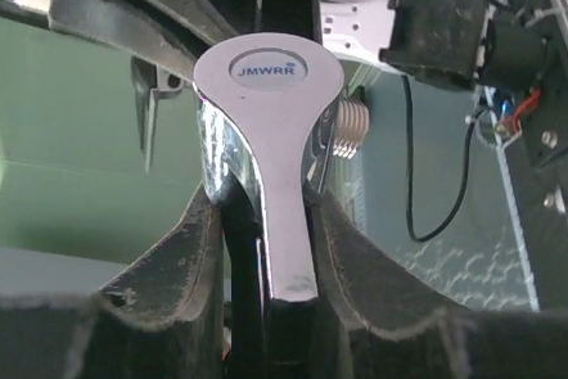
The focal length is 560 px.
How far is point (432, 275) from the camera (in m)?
0.639
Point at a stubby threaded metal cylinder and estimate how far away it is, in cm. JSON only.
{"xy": [354, 116], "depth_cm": 96.6}
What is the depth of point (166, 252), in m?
0.094
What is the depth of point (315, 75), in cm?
10.3
